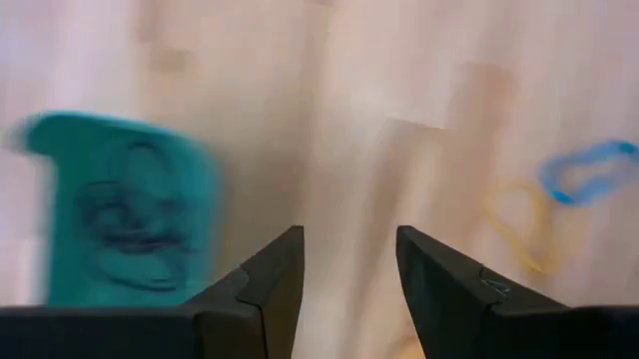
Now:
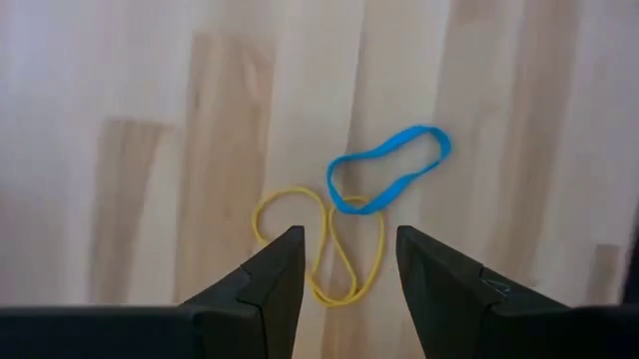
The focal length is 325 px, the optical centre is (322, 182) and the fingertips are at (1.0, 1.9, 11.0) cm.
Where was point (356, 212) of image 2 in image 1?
[570, 205]
